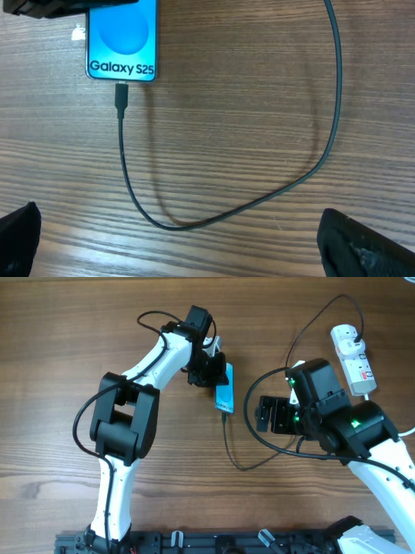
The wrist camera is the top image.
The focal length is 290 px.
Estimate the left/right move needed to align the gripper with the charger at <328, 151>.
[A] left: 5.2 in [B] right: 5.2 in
B
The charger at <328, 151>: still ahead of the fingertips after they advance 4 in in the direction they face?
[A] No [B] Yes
B
